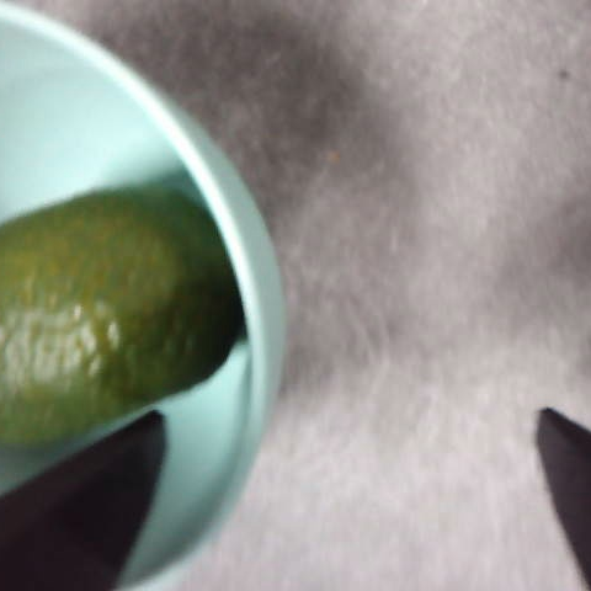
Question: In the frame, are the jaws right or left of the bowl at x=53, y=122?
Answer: right

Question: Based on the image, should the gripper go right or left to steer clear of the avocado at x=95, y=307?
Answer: right

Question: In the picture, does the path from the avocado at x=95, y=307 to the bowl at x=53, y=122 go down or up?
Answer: up

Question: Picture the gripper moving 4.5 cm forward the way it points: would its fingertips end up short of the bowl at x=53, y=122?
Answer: no

